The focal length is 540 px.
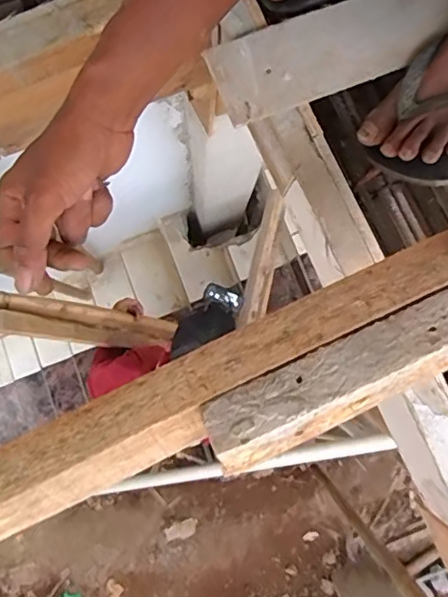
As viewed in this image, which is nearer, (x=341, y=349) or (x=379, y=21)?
(x=341, y=349)

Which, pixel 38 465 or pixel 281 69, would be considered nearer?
pixel 38 465

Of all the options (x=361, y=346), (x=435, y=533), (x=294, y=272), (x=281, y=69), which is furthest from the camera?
(x=294, y=272)

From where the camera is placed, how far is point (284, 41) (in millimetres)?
555

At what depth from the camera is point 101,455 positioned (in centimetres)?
36.3

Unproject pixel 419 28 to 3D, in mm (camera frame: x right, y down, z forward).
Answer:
(212, -292, 563)

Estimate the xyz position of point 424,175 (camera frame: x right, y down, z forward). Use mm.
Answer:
(209, -130, 567)

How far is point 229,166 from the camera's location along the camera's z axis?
5.489 feet

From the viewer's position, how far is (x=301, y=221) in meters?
0.840

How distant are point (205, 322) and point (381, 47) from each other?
0.898 meters

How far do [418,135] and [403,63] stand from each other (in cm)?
8.6

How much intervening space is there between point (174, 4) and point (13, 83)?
33.1 centimetres

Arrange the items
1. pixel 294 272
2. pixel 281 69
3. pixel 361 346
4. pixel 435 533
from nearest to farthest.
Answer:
pixel 361 346, pixel 281 69, pixel 435 533, pixel 294 272

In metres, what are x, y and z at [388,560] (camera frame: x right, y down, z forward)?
(0.617, 0.971, 2.261)

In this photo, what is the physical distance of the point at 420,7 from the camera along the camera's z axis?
1.849 ft

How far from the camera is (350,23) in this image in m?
0.559

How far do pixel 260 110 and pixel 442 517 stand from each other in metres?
0.599

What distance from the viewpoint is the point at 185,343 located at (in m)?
1.340

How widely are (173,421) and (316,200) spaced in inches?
11.91

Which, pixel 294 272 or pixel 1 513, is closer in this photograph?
pixel 1 513

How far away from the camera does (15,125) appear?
0.810 metres

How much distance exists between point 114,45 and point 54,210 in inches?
4.71

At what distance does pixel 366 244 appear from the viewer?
1.854ft
